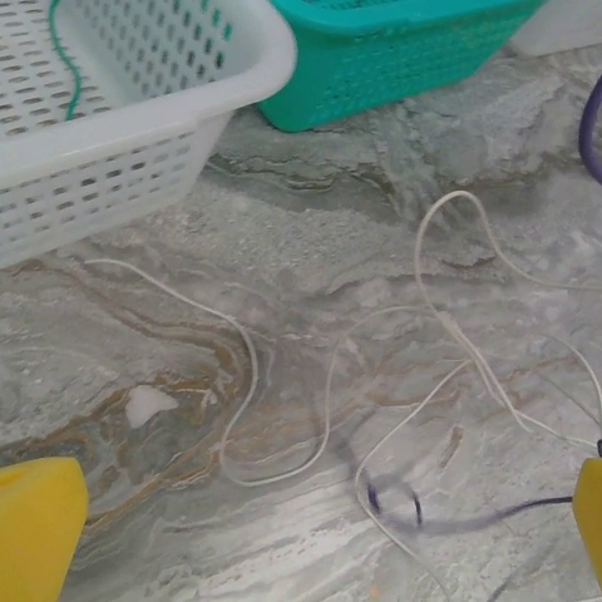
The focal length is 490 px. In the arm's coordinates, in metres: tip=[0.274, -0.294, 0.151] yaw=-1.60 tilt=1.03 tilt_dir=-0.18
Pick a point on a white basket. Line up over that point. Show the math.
White basket: at (16, 182)
Where the gripper would land: (248, 551)
Offset right in the picture: about -0.089 m
Offset up in the picture: about 0.084 m
Picture right, in the arm's axes = (cos(yaw), sin(yaw)) = (cos(-1.60), sin(-1.60)) = (-0.029, -1.000)
Picture up, in the arm's axes = (-sin(yaw), cos(yaw)) = (1.000, -0.029)
Move = offset right * picture right + offset up * picture up = -0.089 * (-0.029, -1.000) + 0.084 * (1.000, -0.029) = (0.087, 0.087) m
Goal = tip + move = (0.274, -0.294) + (0.087, 0.087) = (0.361, -0.207) m
Length of the move = sqrt(0.087^2 + 0.087^2) = 0.123 m
Lined up already (within 0.02 m)? 0.123 >= 0.02, so no
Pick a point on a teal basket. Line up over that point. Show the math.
Teal basket: at (370, 53)
Where the gripper would land: (248, 551)
Offset right in the picture: about 0.035 m
Offset up in the picture: about 0.236 m
Picture right, in the arm's axes = (cos(yaw), sin(yaw)) = (cos(-1.60), sin(-1.60)) = (-0.029, -1.000)
Picture up, in the arm's axes = (-sin(yaw), cos(yaw)) = (1.000, -0.029)
Move = offset right * picture right + offset up * picture up = 0.035 * (-0.029, -1.000) + 0.236 * (1.000, -0.029) = (0.235, -0.042) m
Goal = tip + move = (0.274, -0.294) + (0.235, -0.042) = (0.509, -0.336) m
Length of the move = sqrt(0.235^2 + (-0.042)^2) = 0.239 m
Lined up already (within 0.02 m)? 0.239 >= 0.02, so no
